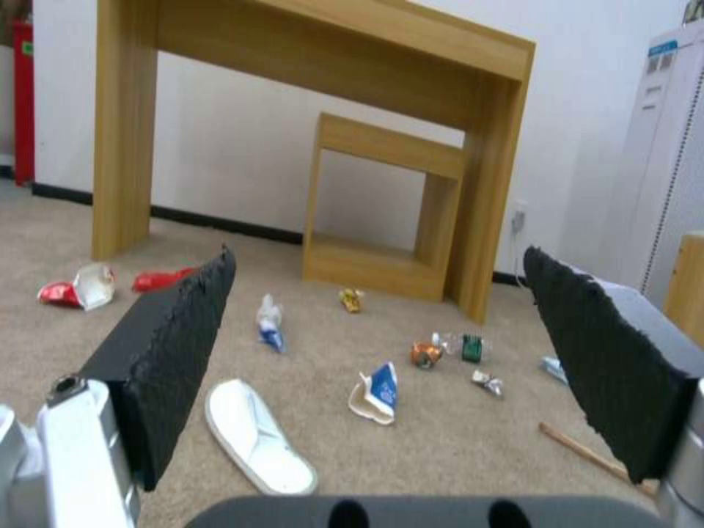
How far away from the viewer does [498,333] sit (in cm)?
129.0

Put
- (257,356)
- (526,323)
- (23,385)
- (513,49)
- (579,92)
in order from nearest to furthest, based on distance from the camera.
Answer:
1. (23,385)
2. (257,356)
3. (513,49)
4. (526,323)
5. (579,92)

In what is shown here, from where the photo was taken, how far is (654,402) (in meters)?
0.077

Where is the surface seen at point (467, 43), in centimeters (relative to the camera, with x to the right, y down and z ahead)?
(38.1, -55.4, 117.2)

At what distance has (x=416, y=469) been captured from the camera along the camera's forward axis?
618 mm

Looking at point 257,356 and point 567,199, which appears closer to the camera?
point 257,356

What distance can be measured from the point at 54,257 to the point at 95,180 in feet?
0.702

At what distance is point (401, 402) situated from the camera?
30.85 inches

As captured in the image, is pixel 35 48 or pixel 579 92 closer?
pixel 35 48

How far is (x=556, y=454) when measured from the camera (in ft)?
2.412

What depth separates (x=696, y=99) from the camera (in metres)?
1.368

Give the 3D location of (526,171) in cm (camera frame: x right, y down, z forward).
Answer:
(95.6, -38.7, 194.3)

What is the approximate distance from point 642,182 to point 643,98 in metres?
0.300

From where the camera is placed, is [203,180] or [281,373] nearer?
[281,373]

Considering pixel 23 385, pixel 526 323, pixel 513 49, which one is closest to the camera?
pixel 23 385

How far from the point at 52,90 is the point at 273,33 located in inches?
40.89

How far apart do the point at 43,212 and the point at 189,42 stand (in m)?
0.790

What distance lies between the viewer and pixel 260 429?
58.2 centimetres

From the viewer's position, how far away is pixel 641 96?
62.22 inches

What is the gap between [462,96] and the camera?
4.992ft

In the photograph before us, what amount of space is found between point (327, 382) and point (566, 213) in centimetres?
182.6

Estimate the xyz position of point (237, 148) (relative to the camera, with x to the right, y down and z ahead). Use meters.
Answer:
(-0.561, -0.422, 1.708)

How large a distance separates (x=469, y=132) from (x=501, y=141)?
274 millimetres
